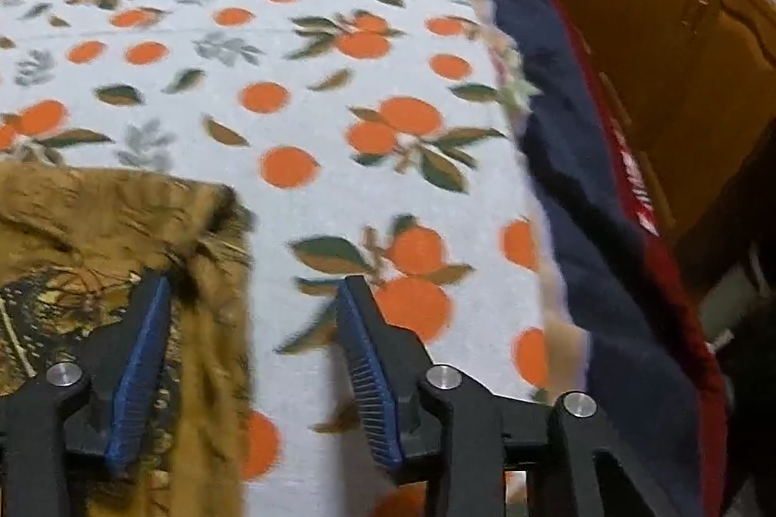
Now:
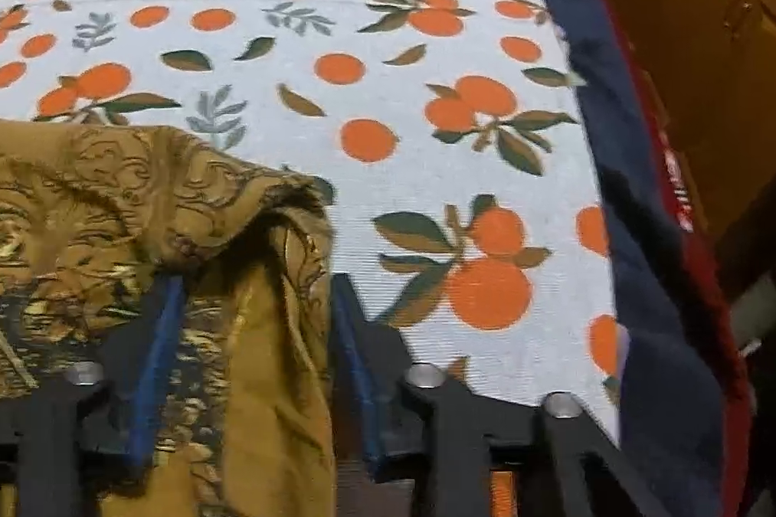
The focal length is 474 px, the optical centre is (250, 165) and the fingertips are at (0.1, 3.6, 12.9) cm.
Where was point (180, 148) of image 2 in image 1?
[110, 180]
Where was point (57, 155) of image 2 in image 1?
out of view
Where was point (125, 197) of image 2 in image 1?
[58, 229]
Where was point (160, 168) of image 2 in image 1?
[91, 199]
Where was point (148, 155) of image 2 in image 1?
[80, 189]
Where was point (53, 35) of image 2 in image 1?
out of view
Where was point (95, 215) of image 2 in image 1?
[31, 247]
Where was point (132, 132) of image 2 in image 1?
[65, 169]
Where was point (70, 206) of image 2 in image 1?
[9, 239]
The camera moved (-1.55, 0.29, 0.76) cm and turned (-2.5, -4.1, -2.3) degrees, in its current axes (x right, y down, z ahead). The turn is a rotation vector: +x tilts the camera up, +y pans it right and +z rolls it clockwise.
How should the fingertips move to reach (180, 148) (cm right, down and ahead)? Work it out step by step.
In image 1: (110, 180)
Lens distortion: too large to triangulate
Depth by eye ~ 13.8 cm
Right of the camera = (x - centre x) * depth / focal length = (180 - 250) * 13.8 / 474 = -2.0 cm
Down from the camera = (y - centre y) * depth / focal length = (148 - 165) * 13.8 / 474 = -0.5 cm
Offset = (right, down, depth) - fingertips = (-2.0, -0.5, 13.8) - (0.1, 3.6, 12.9) = (-2.1, -4.1, 0.9) cm
Between the fingers? no
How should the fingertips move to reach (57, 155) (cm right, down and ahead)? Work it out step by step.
In image 1: out of view, so can't triangulate
Depth by eye ~ 15.0 cm
Right of the camera ~ -6.5 cm
Down from the camera ~ -0.3 cm
Offset = (right, down, depth) - fingertips = (-6.5, -0.3, 15.0) - (0.1, 3.6, 12.9) = (-6.6, -3.9, 2.1) cm
Between the fingers? no
